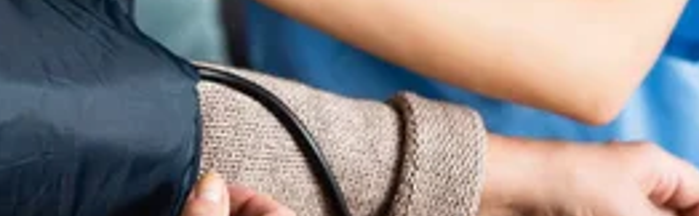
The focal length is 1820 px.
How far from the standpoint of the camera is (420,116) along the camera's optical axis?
3.19 ft

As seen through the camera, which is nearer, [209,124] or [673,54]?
[209,124]

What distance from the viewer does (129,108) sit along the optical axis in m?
0.85

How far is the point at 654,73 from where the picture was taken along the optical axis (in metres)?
1.23

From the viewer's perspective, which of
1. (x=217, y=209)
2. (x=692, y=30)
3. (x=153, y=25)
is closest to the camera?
(x=217, y=209)

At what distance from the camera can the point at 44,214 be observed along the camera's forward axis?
0.85 meters

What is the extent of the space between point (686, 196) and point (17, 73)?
0.41 meters

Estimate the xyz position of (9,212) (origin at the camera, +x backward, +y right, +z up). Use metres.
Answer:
(-0.84, -0.16, -0.05)

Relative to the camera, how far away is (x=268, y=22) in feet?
4.06

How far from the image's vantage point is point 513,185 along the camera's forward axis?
1.00 m

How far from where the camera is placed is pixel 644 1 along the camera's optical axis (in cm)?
100

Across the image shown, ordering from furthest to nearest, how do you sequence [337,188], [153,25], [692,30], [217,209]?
[153,25], [692,30], [337,188], [217,209]

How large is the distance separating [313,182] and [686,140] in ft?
1.26

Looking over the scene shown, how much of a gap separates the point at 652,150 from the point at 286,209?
26 cm

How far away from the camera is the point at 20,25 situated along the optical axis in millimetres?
836

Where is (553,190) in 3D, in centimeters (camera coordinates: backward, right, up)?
(-100, 11, -5)

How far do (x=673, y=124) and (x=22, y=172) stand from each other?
55 centimetres

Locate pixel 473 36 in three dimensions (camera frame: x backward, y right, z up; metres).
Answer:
(-0.96, 0.07, 0.04)

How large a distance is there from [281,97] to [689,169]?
245mm

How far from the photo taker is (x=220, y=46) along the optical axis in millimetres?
1592

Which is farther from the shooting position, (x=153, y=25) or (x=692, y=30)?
(x=153, y=25)

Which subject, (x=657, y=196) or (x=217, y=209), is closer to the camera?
(x=217, y=209)

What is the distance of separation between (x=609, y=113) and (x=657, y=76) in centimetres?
23
